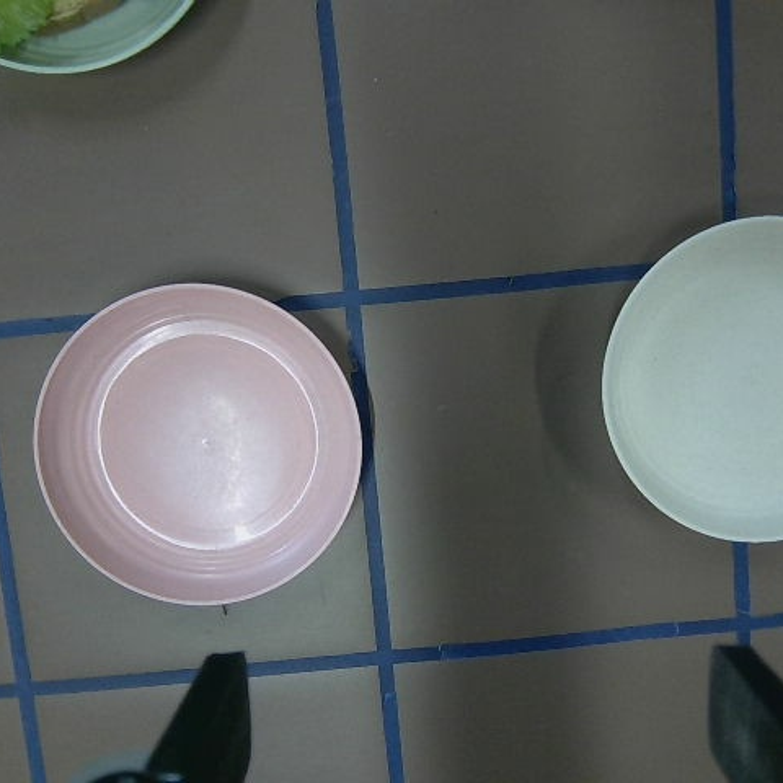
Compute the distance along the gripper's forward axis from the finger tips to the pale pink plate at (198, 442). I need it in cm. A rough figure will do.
33 cm along the approach axis.

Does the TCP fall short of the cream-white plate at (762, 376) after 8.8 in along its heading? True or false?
True

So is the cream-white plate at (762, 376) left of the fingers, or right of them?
Right!

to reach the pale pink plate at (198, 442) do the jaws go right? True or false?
False

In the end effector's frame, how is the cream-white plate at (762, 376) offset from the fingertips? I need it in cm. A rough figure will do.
Move 21 cm right, 3 cm up and 33 cm forward.

